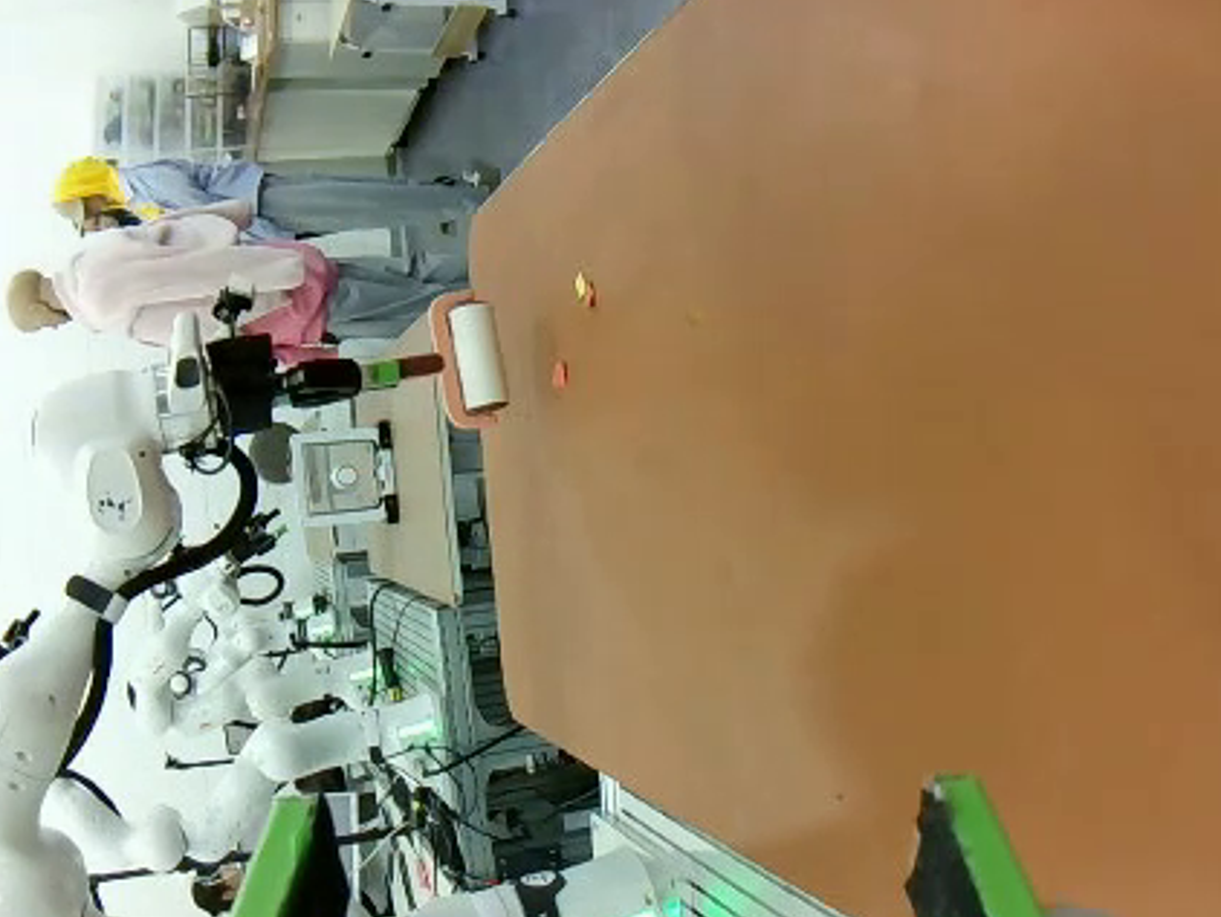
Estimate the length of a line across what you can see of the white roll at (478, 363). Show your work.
Real size: about 10.6 cm
Edges: (468, 302), (486, 408)
Apparent size = sqrt((486 - 468)^2 + (408 - 302)^2) = 108 px
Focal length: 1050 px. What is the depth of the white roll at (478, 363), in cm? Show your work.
Depth = focal length * real size / apparent size = 1050 * 10.6 / 108 = 103.1 cm
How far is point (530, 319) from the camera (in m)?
1.03
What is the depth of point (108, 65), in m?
3.43
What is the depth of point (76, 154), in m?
3.39
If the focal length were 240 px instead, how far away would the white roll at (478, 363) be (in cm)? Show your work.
Depth = focal length * real size / apparent size = 240 * 10.6 / 108 = 23.6 cm
